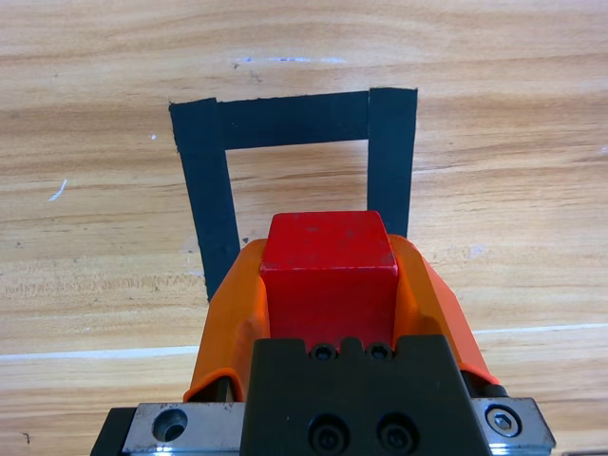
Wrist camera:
Prompt: delta depth the black tape rectangle at (295,120) vs the red cube at (330,261)?
[a] 33 mm
[b] 65 mm
[c] 47 mm
[d] 92 mm
Response: c

Prompt: Between pixel (499,108) and the black tape rectangle at (295,120), how far is it?
[a] 44 mm
[b] 85 mm
Response: b

Prompt: Compute the depth of pixel (210,88) in camera coordinates.
[a] 239 mm
[b] 151 mm
Response: b

